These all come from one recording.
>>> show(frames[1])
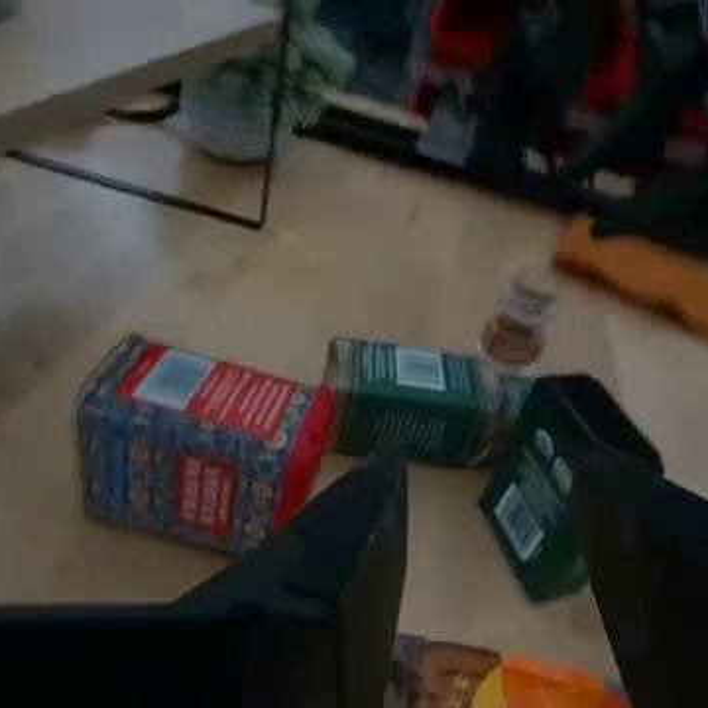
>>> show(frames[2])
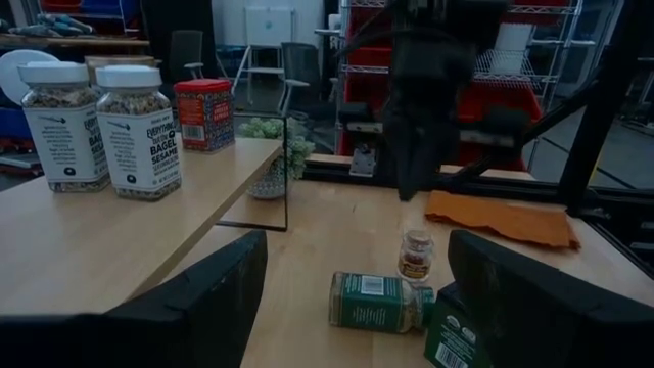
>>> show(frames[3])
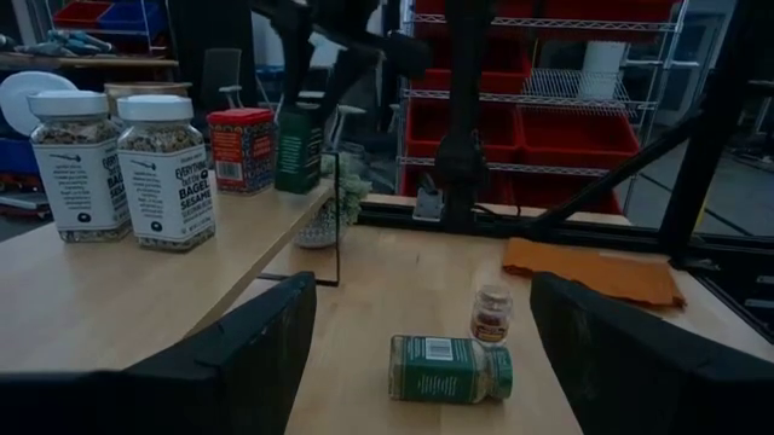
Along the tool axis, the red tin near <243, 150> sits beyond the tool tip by 29.0 cm.
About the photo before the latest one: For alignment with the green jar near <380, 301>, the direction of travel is right.
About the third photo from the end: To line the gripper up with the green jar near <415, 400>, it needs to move 2.0 cm left.
